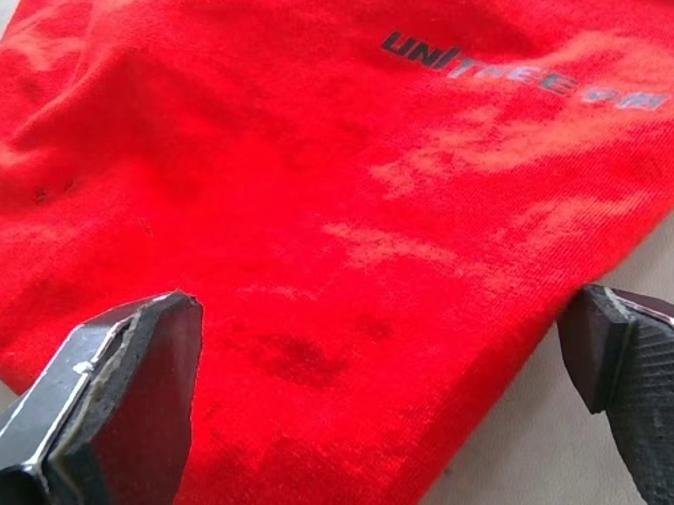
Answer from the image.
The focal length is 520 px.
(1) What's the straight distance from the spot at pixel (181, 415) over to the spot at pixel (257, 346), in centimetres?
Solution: About 3.1 cm apart.
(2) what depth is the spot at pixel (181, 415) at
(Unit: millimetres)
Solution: I'd estimate 83 mm.
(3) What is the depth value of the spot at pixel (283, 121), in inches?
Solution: Its depth is about 5.8 in.
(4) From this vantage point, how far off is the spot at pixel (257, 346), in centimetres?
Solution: That's 11.3 cm.
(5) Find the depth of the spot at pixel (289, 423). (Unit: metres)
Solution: I'd estimate 0.100 m.
